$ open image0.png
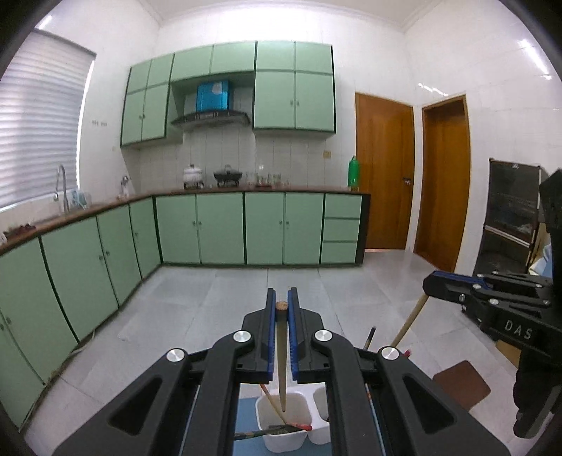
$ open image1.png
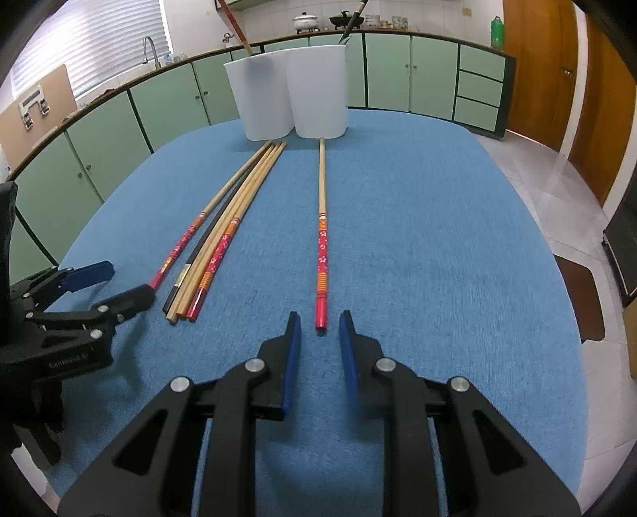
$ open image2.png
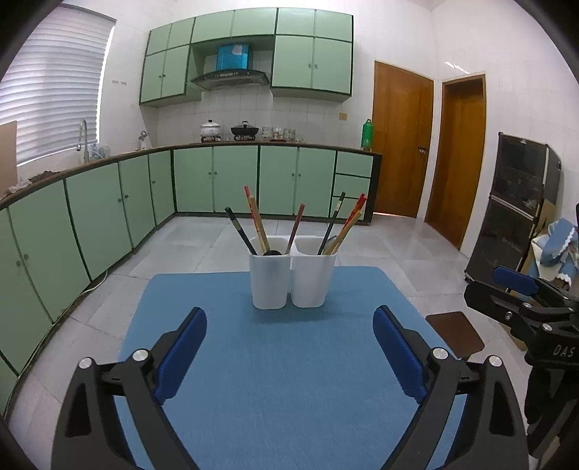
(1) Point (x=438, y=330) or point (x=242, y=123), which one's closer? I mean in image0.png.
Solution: Point (x=438, y=330)
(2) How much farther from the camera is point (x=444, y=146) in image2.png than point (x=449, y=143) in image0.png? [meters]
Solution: 0.34 metres
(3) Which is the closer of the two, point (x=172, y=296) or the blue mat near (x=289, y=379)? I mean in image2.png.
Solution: The blue mat near (x=289, y=379)
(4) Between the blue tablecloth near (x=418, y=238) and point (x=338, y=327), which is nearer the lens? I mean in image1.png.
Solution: Point (x=338, y=327)
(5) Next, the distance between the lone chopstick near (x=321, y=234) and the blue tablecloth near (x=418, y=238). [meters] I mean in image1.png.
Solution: 0.07 metres
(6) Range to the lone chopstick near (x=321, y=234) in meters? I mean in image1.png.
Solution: 0.17 metres
